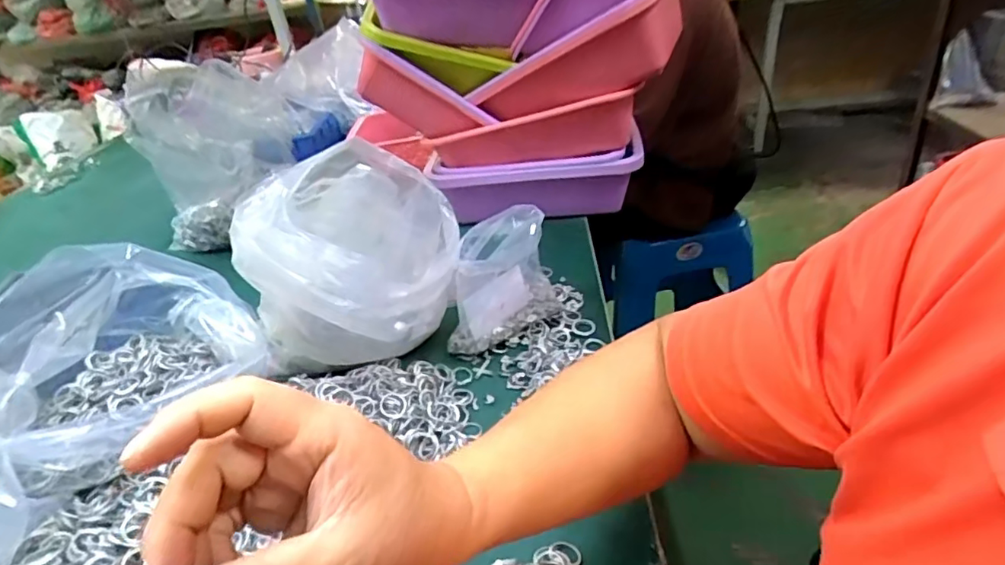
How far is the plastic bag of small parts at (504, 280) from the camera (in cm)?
57.8
